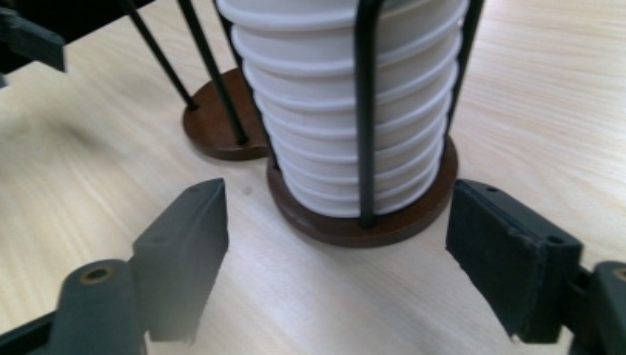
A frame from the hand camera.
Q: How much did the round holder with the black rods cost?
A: Can't tell from the photo
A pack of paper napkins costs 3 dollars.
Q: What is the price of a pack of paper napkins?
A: 3 dollars
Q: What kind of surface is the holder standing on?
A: A light wood-grain surface
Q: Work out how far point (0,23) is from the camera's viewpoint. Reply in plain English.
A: That's 215mm.
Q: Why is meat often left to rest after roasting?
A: Resting lets the juices settle back into the meat so it stays moist when cut.
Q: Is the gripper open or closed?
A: It's open
